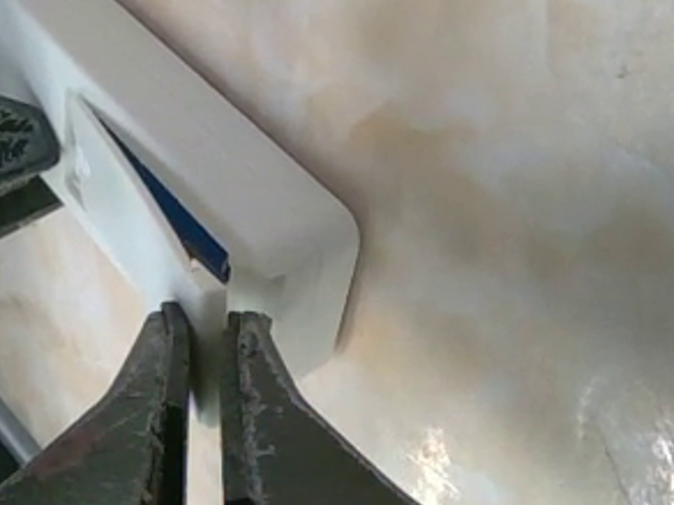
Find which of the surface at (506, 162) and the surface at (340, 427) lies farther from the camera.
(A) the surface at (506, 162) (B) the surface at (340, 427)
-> B
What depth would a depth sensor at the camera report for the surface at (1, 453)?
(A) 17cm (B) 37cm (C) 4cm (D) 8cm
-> B
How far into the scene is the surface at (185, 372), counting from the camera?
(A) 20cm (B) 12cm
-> B
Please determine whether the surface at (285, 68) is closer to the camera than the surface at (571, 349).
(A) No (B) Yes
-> A
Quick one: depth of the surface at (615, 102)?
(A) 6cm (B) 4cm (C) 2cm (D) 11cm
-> D
